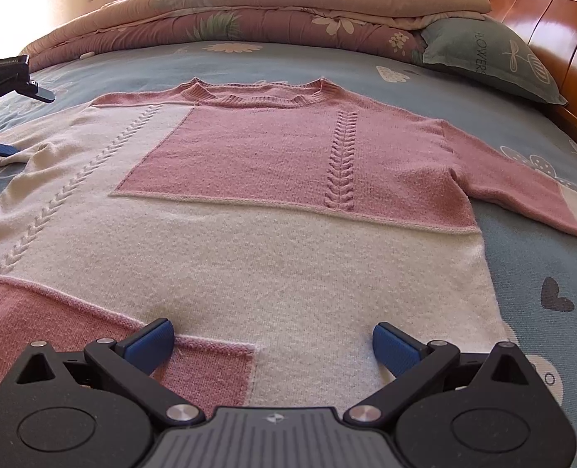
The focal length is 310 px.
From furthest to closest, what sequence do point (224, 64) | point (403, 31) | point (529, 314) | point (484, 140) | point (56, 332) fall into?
point (403, 31)
point (224, 64)
point (484, 140)
point (529, 314)
point (56, 332)

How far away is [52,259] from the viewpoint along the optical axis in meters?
0.161

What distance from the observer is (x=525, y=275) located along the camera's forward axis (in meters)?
0.180

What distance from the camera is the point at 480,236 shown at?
0.618 ft

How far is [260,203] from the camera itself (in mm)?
206

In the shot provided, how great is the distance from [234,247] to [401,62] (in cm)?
75.9

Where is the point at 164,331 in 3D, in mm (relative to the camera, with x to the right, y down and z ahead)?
(-53, 42, 121)

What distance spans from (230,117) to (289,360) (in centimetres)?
27.2

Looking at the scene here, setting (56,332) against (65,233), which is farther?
(65,233)

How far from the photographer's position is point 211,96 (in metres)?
0.373

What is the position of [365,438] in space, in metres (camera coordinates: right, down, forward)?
(0.015, 0.038, 0.048)

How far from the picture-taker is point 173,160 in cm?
25.1

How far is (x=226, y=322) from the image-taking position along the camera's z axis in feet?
0.475

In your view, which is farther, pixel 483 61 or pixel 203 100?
pixel 483 61

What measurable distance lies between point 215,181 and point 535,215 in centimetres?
29.1

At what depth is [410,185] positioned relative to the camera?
0.760ft

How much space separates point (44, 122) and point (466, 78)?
940mm

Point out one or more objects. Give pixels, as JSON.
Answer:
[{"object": "bed", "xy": [534, 141]}]
